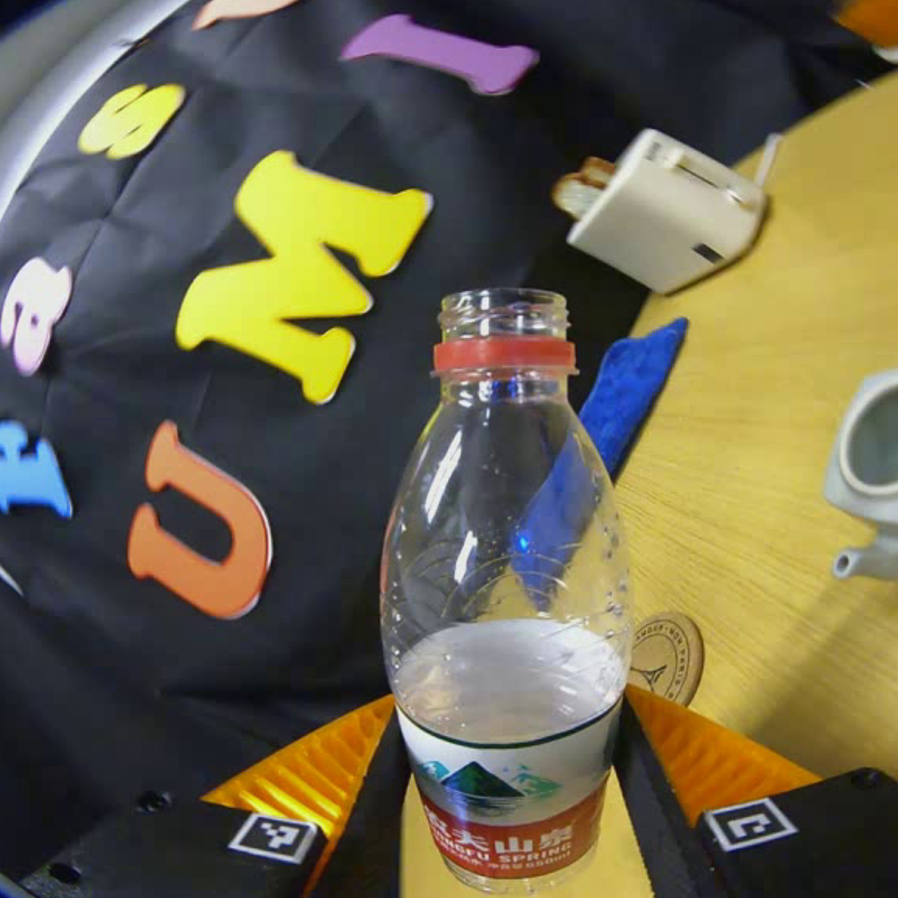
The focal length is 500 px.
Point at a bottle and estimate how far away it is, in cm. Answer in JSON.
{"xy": [505, 601], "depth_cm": 9.2}
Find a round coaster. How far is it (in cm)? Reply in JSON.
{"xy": [663, 671], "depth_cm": 25.8}
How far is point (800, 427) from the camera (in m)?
0.26
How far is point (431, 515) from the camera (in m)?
0.09
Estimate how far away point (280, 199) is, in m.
0.50
